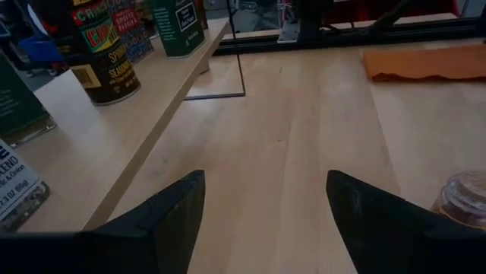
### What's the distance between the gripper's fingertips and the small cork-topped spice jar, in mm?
About 205 mm

